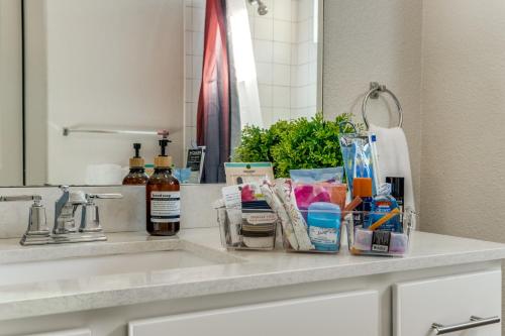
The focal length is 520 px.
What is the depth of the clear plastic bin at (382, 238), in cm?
97.6
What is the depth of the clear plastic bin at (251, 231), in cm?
103.1
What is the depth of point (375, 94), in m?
1.717
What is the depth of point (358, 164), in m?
1.165
